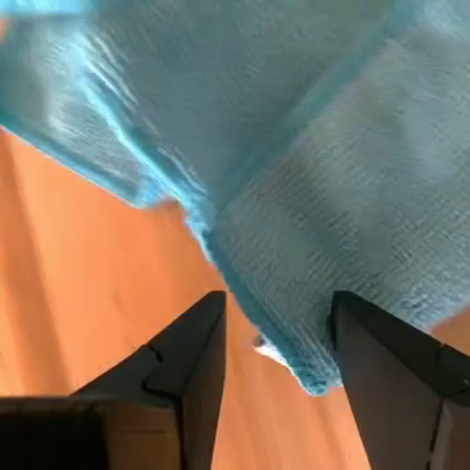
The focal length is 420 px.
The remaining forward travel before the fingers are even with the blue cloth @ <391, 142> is 1.7 cm.
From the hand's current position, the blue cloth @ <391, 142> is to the right.
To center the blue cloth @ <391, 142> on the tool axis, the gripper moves 2.8 cm to the right and 4.1 cm up.
